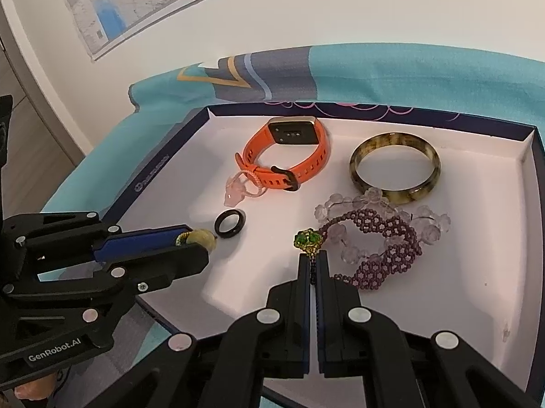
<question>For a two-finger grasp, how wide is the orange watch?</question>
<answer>Probably around 6 centimetres.</answer>
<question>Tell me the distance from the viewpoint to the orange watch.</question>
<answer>22 centimetres.</answer>
